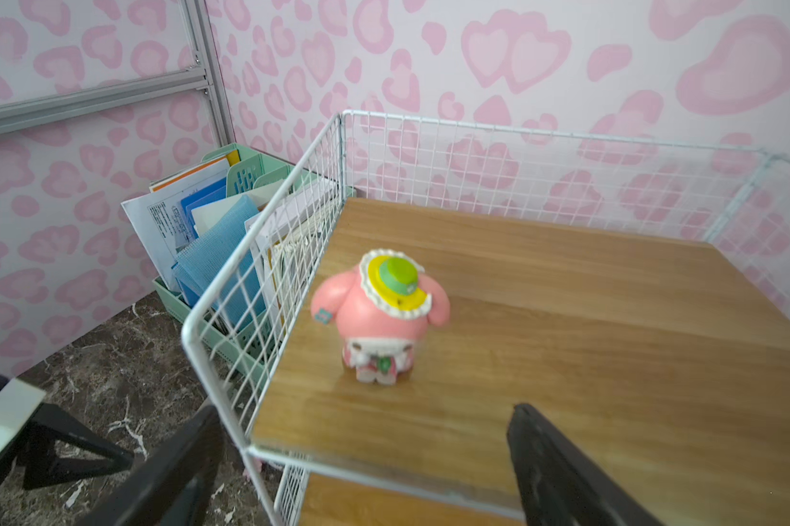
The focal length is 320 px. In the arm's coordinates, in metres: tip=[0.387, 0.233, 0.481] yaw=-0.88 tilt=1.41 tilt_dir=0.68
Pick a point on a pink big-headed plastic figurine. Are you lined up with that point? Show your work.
Pink big-headed plastic figurine: pixel (382, 300)
Spot straight below the gripper: (361, 490)
Error right in the image ~ 0.006 m
Error up in the image ~ 0.039 m
Image right, in the arm's axes = (cos(yaw), sin(yaw)) = (cos(-0.88), sin(-0.88)) = (0.637, -0.771)
Image up, in the arm's axes = (-sin(yaw), cos(yaw)) = (0.771, 0.637)
Move = error right * image right + error up * image up = 0.006 * (0.637, -0.771) + 0.039 * (0.771, 0.637) = (0.034, 0.020) m
New position = tip + move = (0.387, 0.233) + (0.034, 0.020) = (0.421, 0.253) m
Length of the move = sqrt(0.034**2 + 0.020**2) = 0.039 m
Lined up (within 0.02 m)? 0.039 >= 0.02, so no
